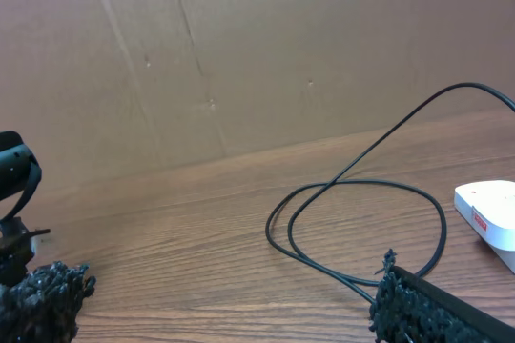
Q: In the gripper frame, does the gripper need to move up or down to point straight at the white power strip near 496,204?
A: Down
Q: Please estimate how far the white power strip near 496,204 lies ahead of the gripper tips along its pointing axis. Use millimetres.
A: 179 mm
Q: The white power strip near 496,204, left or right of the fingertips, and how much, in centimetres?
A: Right by 25 cm
